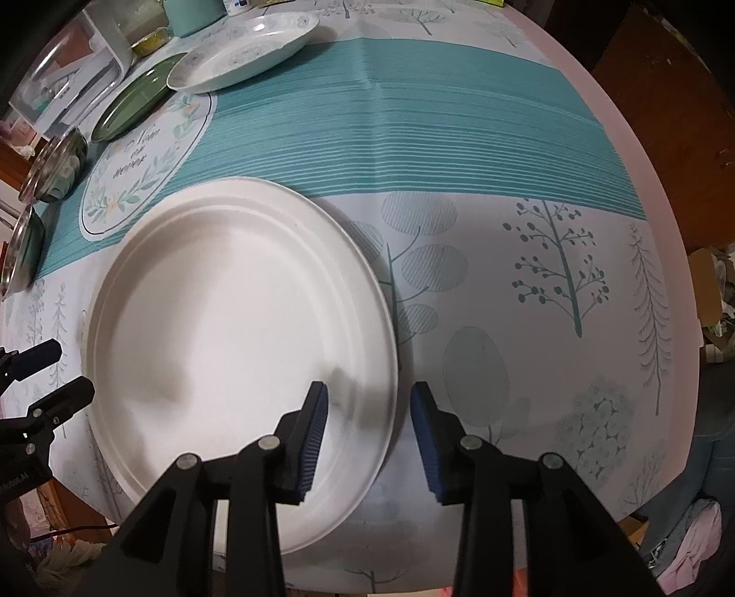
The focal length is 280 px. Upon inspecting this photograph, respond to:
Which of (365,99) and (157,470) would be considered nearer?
(157,470)

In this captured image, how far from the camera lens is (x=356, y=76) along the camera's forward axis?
175 millimetres

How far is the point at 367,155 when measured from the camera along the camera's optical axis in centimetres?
15.8

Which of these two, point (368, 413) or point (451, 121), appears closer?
point (368, 413)

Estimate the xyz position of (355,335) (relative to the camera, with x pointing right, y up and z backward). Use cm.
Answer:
(-0.6, -0.8, -12.7)

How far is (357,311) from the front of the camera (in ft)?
0.418

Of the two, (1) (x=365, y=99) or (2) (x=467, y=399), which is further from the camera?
(1) (x=365, y=99)

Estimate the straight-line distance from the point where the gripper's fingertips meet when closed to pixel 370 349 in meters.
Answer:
0.023

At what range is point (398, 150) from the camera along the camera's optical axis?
15.9 cm

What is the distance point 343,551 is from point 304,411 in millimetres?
104

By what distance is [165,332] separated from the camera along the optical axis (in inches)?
5.64

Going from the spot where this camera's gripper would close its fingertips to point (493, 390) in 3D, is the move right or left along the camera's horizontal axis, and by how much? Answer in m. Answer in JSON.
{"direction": "right", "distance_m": 0.065}

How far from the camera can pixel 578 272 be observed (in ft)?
0.468

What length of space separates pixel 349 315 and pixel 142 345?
14.5cm

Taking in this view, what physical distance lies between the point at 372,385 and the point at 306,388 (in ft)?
0.115

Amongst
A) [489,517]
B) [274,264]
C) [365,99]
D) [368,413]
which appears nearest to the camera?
[489,517]

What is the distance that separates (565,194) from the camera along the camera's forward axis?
15.2 cm

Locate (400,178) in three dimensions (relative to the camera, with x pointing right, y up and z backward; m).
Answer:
(0.019, 0.083, -0.155)

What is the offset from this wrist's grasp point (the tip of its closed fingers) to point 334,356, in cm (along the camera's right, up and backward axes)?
(-1.8, 1.7, -0.4)

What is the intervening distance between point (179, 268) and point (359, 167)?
0.430ft

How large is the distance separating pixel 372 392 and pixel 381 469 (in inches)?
1.80

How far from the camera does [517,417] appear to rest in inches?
5.16

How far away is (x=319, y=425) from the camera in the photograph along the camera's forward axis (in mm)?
103

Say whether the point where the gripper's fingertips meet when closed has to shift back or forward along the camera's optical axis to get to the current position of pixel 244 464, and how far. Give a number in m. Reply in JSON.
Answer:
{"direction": "back", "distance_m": 0.063}

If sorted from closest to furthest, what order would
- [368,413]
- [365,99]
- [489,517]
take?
[489,517], [368,413], [365,99]

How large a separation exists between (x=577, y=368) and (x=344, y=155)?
0.197 meters

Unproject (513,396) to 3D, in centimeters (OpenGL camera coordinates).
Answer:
(7.8, -4.3, -13.3)
